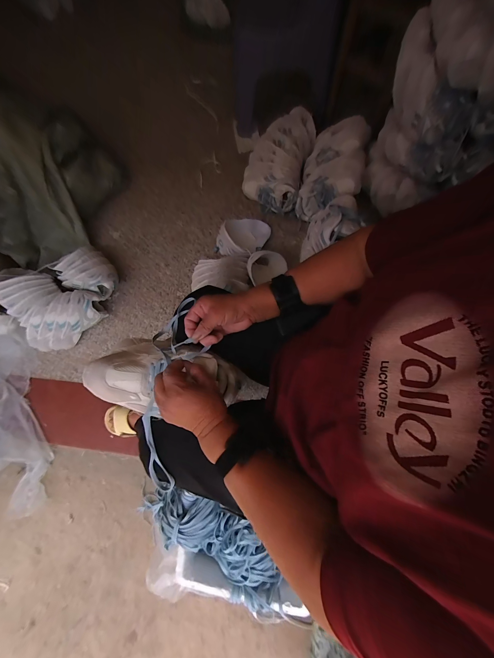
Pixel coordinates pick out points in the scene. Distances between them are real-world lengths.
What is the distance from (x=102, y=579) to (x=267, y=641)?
546 millimetres

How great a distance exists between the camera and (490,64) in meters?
0.485

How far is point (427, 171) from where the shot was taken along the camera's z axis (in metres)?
0.723

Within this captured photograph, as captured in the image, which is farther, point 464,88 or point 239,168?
point 239,168

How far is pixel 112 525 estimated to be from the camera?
2.619 ft

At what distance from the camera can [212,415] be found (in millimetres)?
326

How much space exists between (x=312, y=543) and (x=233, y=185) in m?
1.174

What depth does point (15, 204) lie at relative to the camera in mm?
927

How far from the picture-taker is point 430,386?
184 millimetres

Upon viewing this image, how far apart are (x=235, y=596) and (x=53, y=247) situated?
1319 mm

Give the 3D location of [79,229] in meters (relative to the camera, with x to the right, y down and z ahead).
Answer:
(-0.670, -0.399, 0.975)

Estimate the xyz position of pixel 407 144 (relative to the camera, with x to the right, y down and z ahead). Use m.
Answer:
(0.475, -0.548, 0.724)

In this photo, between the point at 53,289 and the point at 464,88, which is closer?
the point at 464,88

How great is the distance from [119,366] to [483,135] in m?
0.999

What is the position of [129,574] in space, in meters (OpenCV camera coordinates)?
(-0.380, 0.794, 0.790)

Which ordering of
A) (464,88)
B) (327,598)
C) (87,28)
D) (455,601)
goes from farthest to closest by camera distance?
(87,28) > (464,88) > (327,598) > (455,601)

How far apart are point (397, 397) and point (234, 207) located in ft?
3.403

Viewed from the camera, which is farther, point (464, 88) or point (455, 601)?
point (464, 88)

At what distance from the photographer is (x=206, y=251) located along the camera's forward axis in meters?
0.992

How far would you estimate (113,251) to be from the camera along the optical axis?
1.015 meters

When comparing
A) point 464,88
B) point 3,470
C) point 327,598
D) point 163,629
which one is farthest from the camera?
point 3,470

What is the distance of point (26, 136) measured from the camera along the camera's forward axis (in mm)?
832

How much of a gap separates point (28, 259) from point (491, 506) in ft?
4.446
